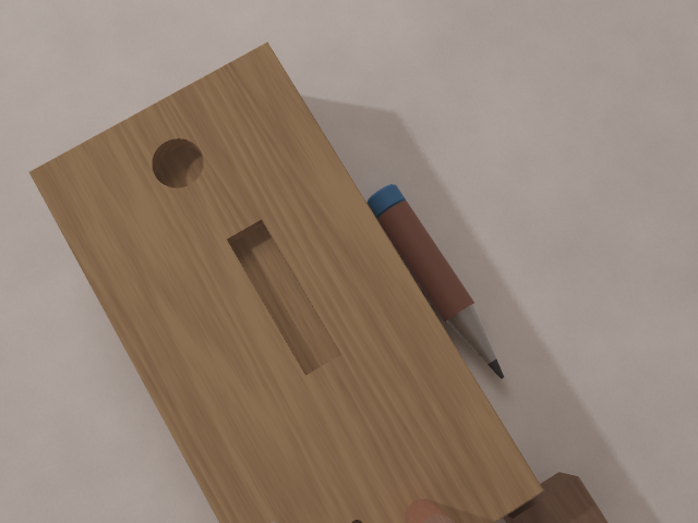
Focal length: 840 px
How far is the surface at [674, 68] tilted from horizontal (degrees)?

0

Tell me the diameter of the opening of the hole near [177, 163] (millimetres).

19

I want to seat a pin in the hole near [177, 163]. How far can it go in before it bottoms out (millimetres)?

11

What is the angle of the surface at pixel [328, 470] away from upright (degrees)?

90

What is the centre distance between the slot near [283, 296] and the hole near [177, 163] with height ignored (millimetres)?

63

